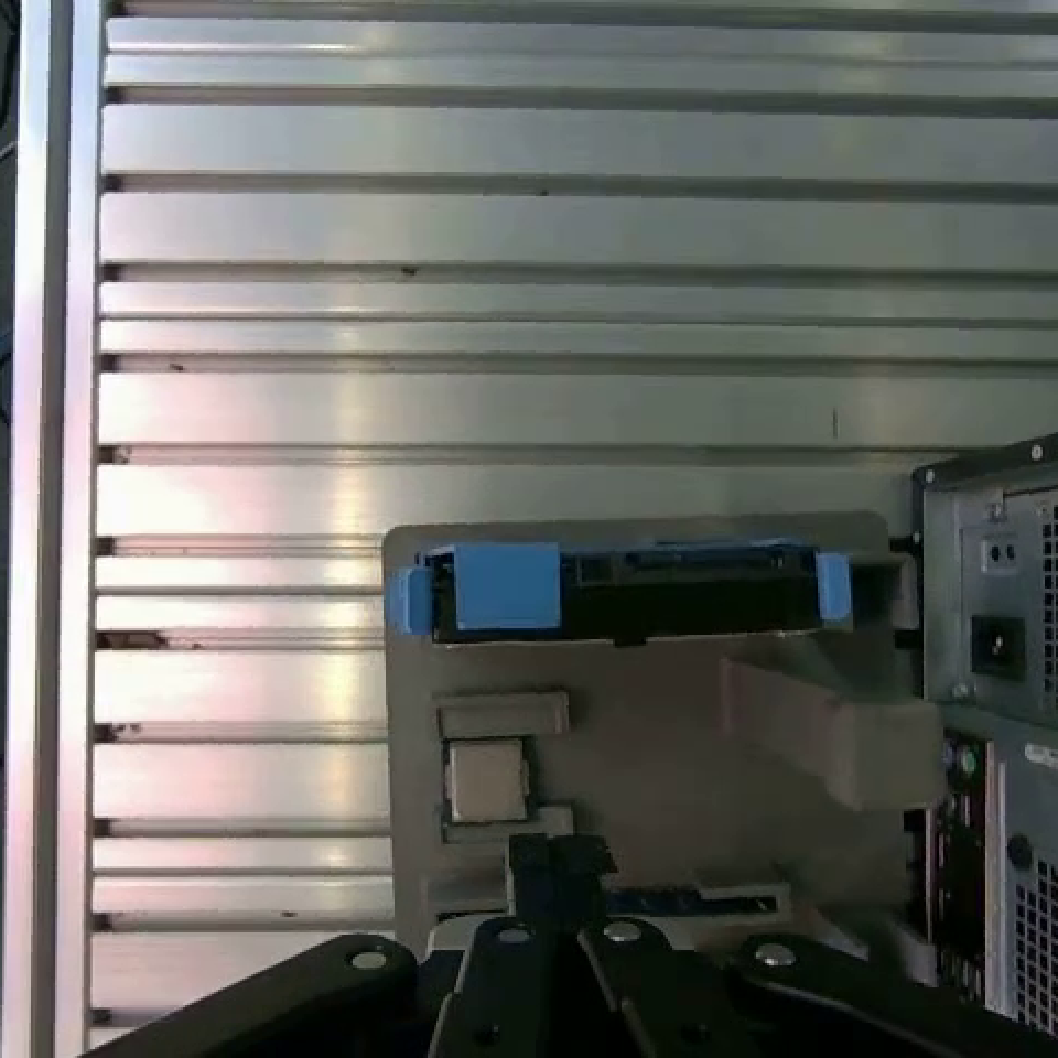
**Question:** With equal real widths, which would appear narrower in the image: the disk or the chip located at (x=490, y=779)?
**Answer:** the chip

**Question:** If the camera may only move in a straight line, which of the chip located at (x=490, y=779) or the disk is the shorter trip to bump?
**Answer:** the disk

